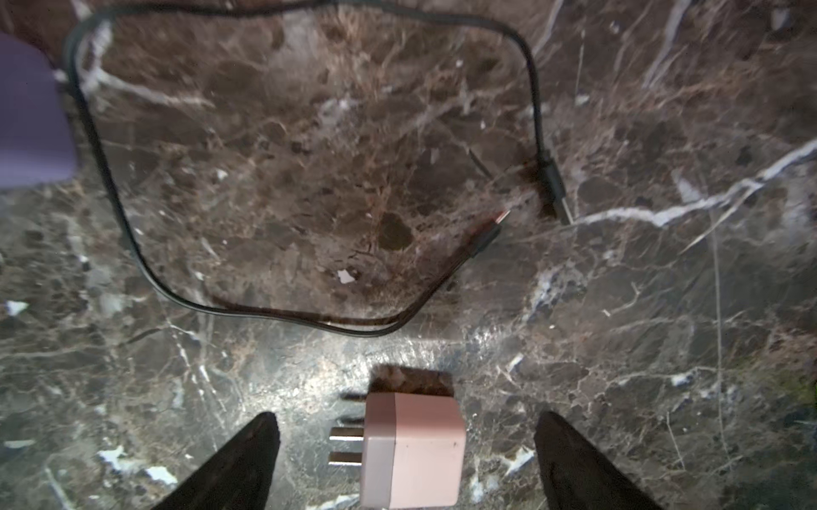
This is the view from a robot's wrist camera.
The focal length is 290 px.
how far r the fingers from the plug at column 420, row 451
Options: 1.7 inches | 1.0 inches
1.7 inches
